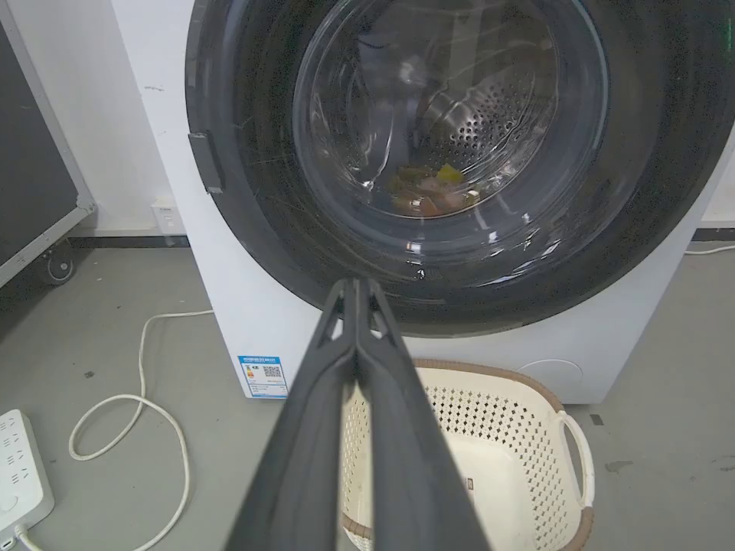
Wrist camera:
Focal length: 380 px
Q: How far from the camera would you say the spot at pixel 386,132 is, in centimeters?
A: About 41.1 centimeters from the camera.
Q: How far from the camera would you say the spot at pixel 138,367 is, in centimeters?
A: About 77.4 centimeters from the camera.
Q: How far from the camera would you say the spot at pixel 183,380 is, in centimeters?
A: About 73.9 centimeters from the camera.
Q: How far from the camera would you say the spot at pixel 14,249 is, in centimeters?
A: About 83.2 centimeters from the camera.
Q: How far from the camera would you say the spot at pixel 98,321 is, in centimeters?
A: About 89.7 centimeters from the camera.
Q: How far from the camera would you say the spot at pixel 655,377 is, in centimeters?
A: About 69.0 centimeters from the camera.
